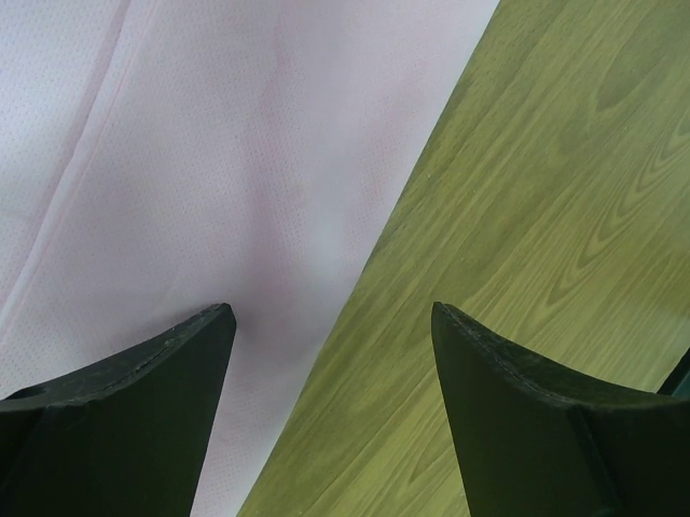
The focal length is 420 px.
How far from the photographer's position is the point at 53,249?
0.123 meters

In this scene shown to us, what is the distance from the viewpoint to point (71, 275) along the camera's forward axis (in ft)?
0.416

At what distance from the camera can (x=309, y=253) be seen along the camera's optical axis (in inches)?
6.37

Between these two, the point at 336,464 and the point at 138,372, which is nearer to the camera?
the point at 138,372

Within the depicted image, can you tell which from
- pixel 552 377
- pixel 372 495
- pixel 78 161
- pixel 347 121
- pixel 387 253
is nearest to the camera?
pixel 552 377

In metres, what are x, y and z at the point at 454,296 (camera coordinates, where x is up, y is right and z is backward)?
(-0.016, 0.051, -0.204)

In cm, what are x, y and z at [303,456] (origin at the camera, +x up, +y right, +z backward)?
(-8.6, -2.0, -18.8)

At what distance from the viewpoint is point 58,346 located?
130 millimetres

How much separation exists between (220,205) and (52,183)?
0.047 metres

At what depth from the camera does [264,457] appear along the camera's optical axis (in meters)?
0.178

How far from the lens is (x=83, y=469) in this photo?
2.60 inches

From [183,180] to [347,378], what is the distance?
0.107 meters

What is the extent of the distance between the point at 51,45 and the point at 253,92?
0.055 m

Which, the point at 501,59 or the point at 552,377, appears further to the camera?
the point at 501,59

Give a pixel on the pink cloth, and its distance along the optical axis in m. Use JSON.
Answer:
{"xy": [216, 163], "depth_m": 0.137}

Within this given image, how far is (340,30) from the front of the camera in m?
0.144

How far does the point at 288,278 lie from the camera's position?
0.161 metres

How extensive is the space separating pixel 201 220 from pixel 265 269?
0.029 m
